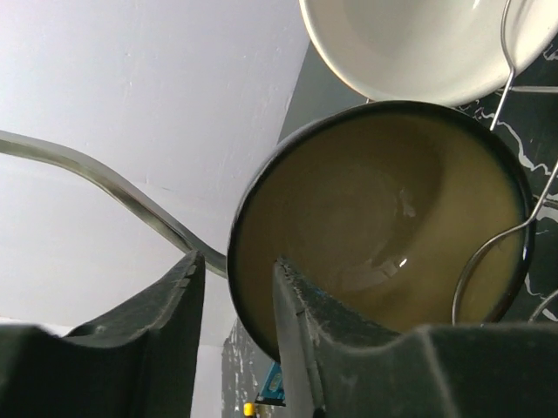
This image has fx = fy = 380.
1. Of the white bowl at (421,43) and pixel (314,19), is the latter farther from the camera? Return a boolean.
False
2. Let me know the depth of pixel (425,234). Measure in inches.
Roughly 7.1 inches.
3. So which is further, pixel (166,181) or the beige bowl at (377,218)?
Pixel (166,181).
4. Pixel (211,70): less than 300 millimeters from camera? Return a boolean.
False
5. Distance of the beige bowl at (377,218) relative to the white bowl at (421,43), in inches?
Roughly 3.8 inches.
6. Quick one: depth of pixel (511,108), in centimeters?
Roughly 23.5 centimeters.
